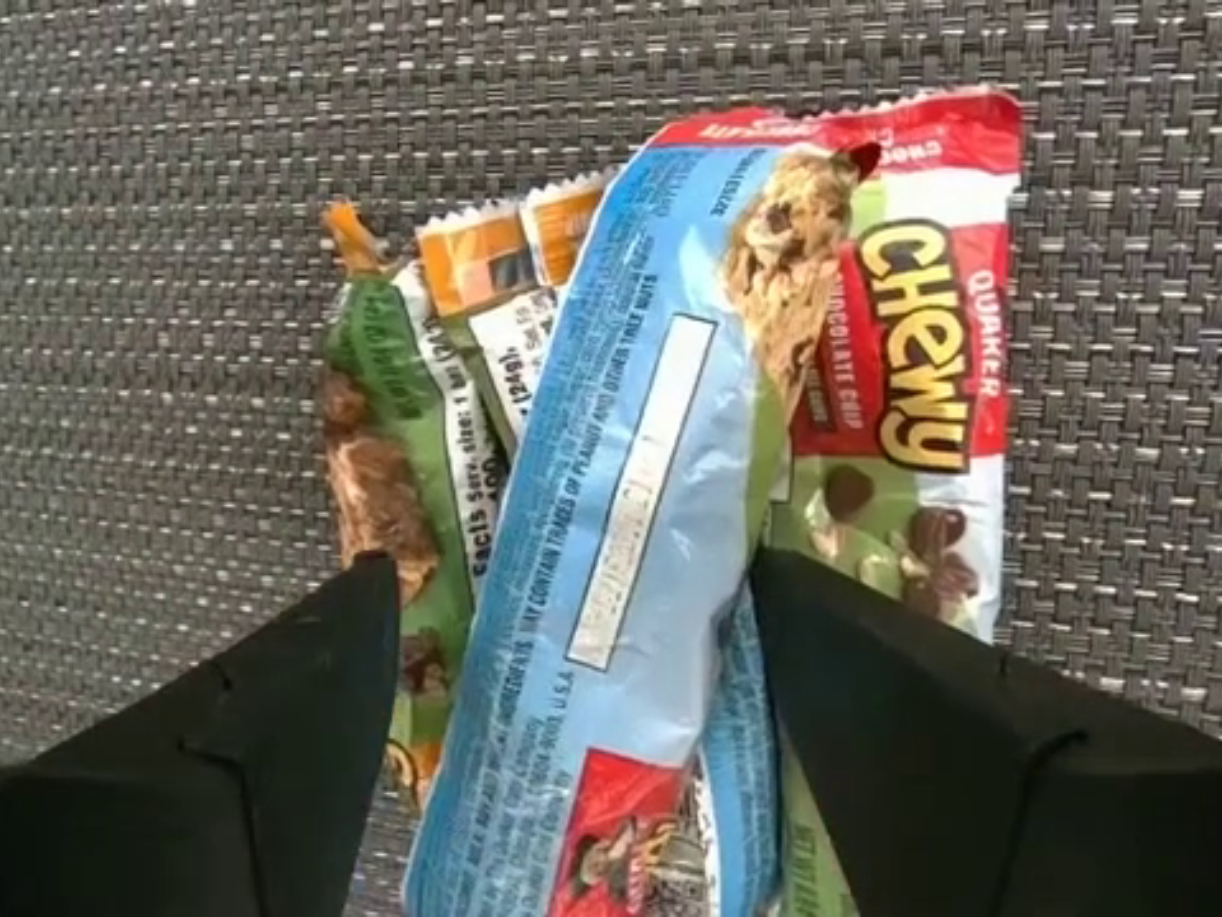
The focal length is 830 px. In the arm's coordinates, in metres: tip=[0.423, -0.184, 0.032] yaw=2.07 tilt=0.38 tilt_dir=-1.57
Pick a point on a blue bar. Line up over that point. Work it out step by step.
Blue bar: at (617, 510)
Spot straight below the gripper: (598, 591)
Offset right in the picture ≈ 0.004 m
Offset up in the picture ≈ 0.013 m
Picture right, in the arm's axes = (cos(yaw), sin(yaw)) = (cos(2.07), sin(2.07)) = (-0.479, 0.878)
Picture up, in the arm's axes = (-sin(yaw), cos(yaw)) = (-0.878, -0.479)
Move = offset right × picture right + offset up × picture up = 0.004 × (-0.479, 0.878) + 0.013 × (-0.878, -0.479) = (-0.013, -0.003) m
New position = tip + move = (0.423, -0.184) + (-0.013, -0.003) = (0.410, -0.187) m
Length of the move = √((-0.013)² + (-0.003)²) = 0.013 m
Lined up to begin with (within 0.02 m)? 0.013 < 0.02, so yes
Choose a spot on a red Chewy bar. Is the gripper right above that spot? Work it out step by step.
Red Chewy bar: at (907, 332)
Spot straight below the gripper: (598, 591)
Offset right in the picture ≈ 0.036 m
Offset up in the picture ≈ 0.034 m
Picture right, in the arm's axes = (cos(yaw), sin(yaw)) = (cos(2.07), sin(2.07)) = (-0.479, 0.878)
Picture up, in the arm's axes = (-sin(yaw), cos(yaw)) = (-0.878, -0.479)
Move = offset right × picture right + offset up × picture up = 0.036 × (-0.479, 0.878) + 0.034 × (-0.878, -0.479) = (-0.047, 0.015) m
New position = tip + move = (0.423, -0.184) + (-0.047, 0.015) = (0.376, -0.169) m
Length of the move = √((-0.047)² + 0.015²) = 0.049 m
Lined up (within 0.02 m)? 0.049 ≥ 0.02, so no
